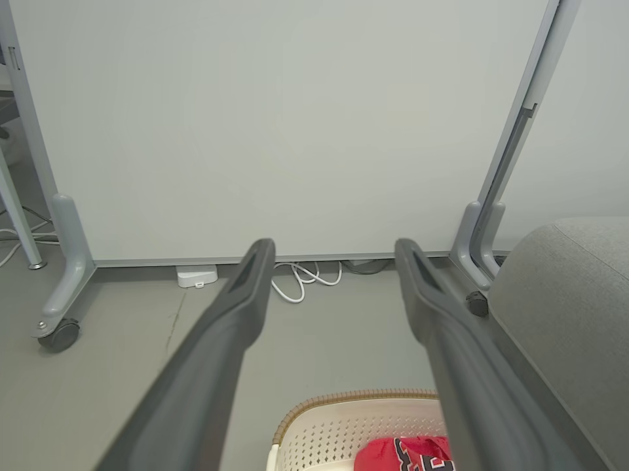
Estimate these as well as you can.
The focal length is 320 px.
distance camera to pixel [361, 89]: 63 cm
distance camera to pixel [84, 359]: 64 cm
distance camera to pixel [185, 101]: 61 cm
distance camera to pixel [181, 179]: 69 cm
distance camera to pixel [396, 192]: 77 cm
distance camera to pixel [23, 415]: 54 cm
